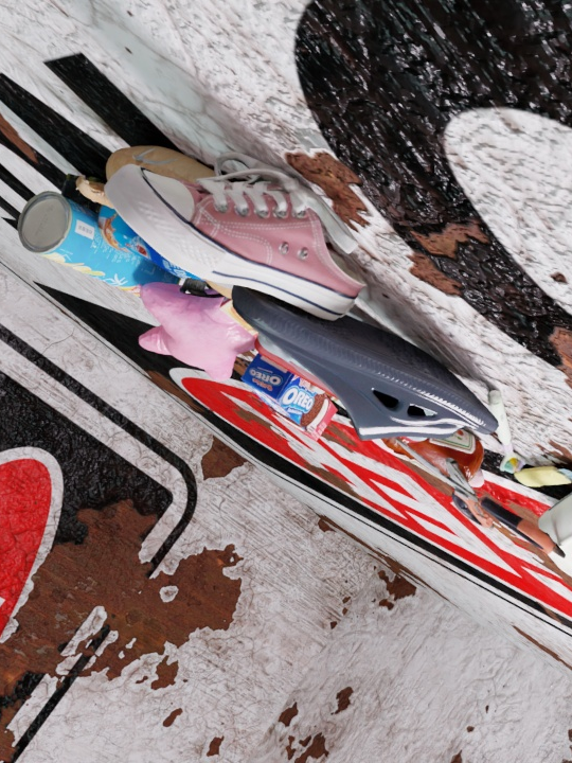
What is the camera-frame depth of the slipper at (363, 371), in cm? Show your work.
Edge pixels: (234, 287), (453, 432)
Physical span parallel to the image plane ≈ 23.0 cm
Span in pixels = sqrt((453 - 234)^2 + (432 - 287)^2) = 263 px
Focal length ≈ 970 px
Depth = focal length * physical span / span in pixels = 970 * 23.0 / 263 = 84.8 cm
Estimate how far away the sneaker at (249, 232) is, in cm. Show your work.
Edge pixels: (108, 199), (363, 283)
Physical span parallel to the image plane ≈ 20.2 cm
Span in pixels = sqrt((363 - 108)^2 + (283 - 199)^2) = 268 px
Depth = focal length * physical span / span in pixels = 970 * 20.2 / 268 = 73.1 cm
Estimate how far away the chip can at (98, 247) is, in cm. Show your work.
Edge pixels: (21, 211), (178, 277)
Physical span parallel to the image plane ≈ 19.5 cm
Span in pixels = sqrt((178 - 21)^2 + (277 - 211)^2) = 170 px
Depth = focal length * physical span / span in pixels = 970 * 19.5 / 170 = 111.3 cm
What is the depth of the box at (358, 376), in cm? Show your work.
Edge pixels: (239, 298), (446, 436)
Physical span parallel to the image plane ≈ 25.0 cm
Span in pixels = sqrt((446 - 239)^2 + (436 - 298)^2) = 249 px
Depth = focal length * physical span / span in pixels = 970 * 25.0 / 249 = 97.4 cm
